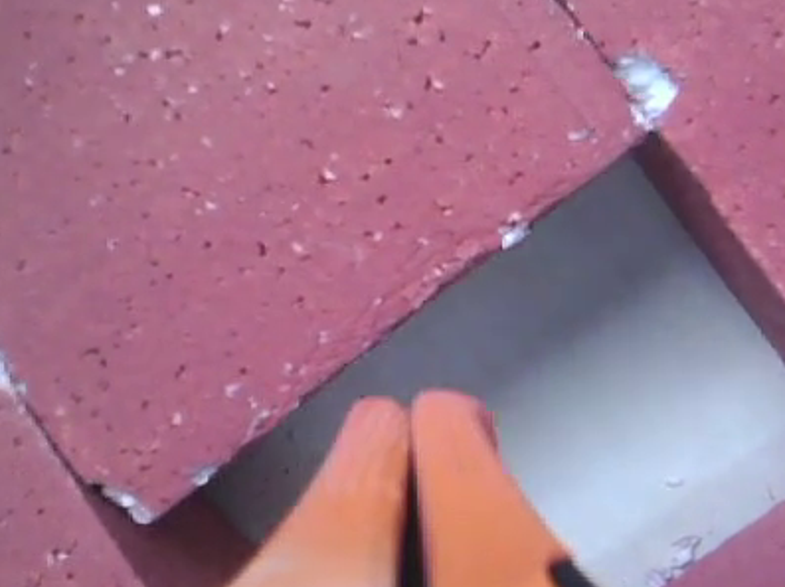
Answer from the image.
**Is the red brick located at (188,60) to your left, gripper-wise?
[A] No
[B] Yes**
[B] Yes

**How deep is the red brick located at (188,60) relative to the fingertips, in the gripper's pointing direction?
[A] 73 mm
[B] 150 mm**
[A] 73 mm

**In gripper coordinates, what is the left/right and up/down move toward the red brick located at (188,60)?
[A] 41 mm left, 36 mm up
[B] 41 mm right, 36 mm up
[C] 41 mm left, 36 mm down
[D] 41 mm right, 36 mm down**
[A] 41 mm left, 36 mm up

